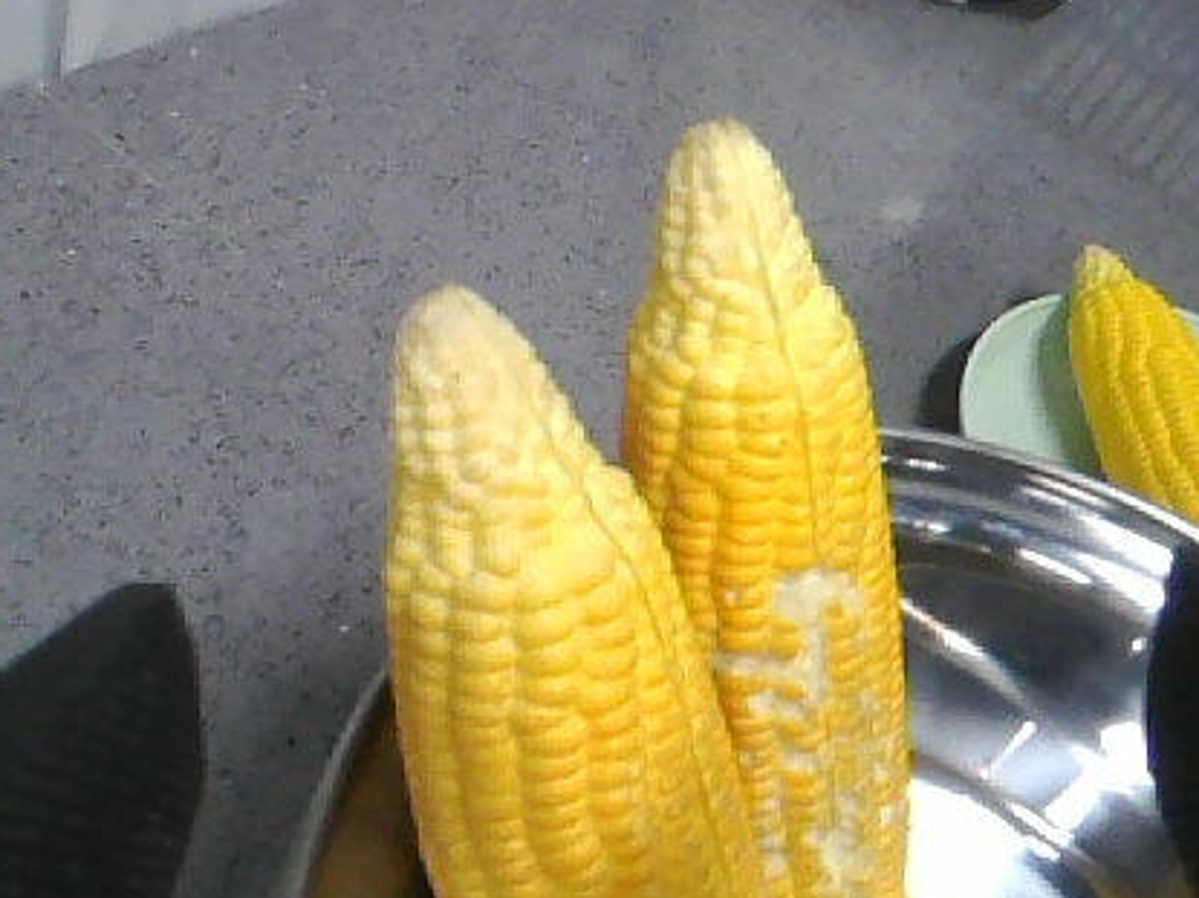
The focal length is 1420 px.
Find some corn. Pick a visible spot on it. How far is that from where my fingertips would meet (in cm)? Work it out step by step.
Where the fingertips would meet: at (670, 658), depth ≈ 12.0 cm
Corn: at (590, 853), depth ≈ 19.0 cm
Ahead = object depth − fingertip depth = 19.0 − 12.0 = 7.0 cm
Right of the fingertips ≈ -1.0 cm
Down from the fingertips ≈ 4.3 cm
Straight-line distance = √(ahead² + right² + down²) = √(7.0² + (-1.0)² + 4.3²) = 8.3 cm
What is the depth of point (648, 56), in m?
0.649
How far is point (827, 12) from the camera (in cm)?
72.9
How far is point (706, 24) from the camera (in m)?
0.685
